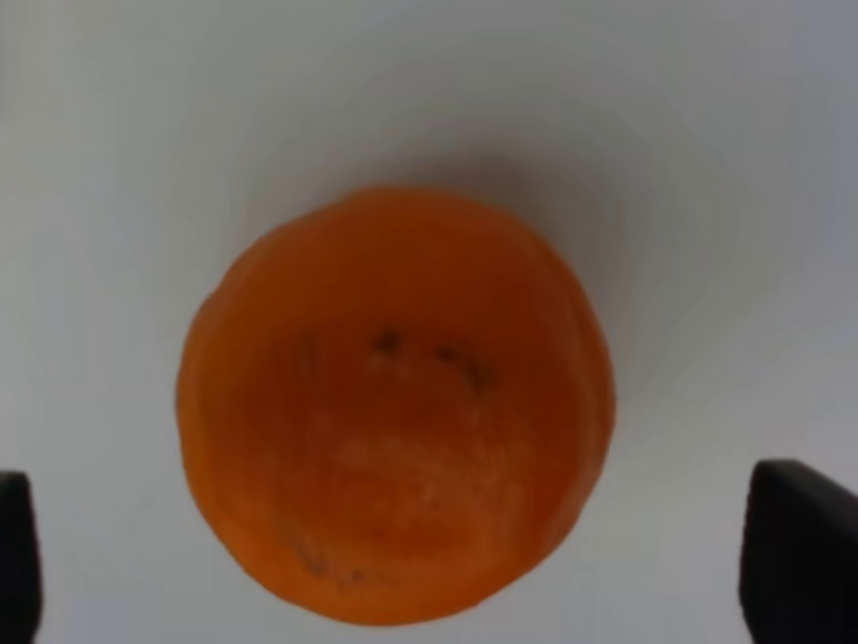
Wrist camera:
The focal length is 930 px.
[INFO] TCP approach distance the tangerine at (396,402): 1 in
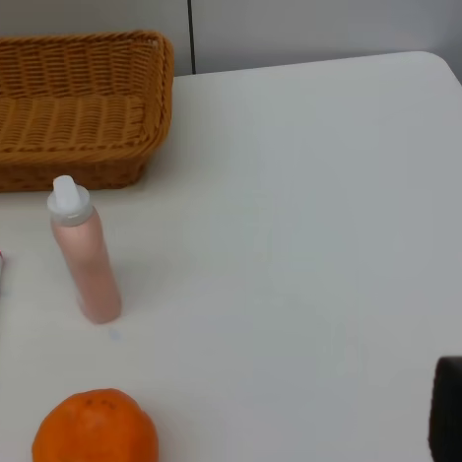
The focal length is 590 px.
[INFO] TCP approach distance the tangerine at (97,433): 7 in
